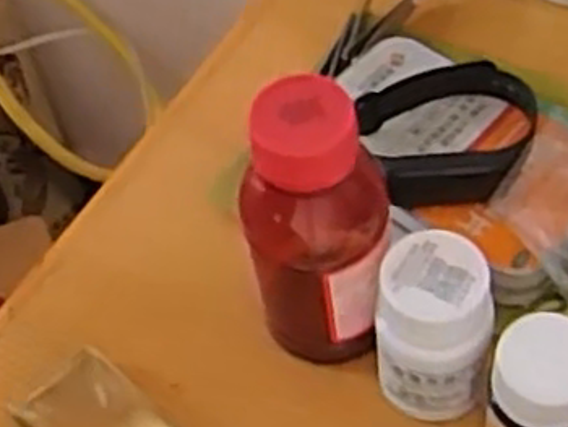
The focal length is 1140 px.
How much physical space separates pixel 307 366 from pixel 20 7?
48.5 cm

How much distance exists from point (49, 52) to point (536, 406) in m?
0.56

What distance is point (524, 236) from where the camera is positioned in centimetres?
37.0

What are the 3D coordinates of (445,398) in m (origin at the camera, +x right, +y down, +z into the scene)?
(0.050, 0.057, 0.349)

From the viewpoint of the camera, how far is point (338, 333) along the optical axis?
0.36m

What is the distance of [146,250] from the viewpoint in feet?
1.36

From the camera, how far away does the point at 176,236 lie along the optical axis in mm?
417

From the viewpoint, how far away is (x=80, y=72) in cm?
80.0

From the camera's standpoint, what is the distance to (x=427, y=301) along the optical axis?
0.32 meters

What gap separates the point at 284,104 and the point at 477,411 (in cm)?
12.3

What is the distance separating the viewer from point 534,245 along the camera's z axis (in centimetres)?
36.9

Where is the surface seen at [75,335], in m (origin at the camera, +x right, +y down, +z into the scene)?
(-0.071, 0.042, 0.398)

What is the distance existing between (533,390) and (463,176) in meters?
0.09

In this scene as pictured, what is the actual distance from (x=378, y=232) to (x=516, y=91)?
0.327 ft

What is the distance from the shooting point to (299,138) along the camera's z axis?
0.30m

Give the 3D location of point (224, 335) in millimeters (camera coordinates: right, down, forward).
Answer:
(-20, 42, 393)

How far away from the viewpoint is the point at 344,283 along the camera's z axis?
1.104ft

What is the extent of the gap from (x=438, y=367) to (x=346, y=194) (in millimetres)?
58
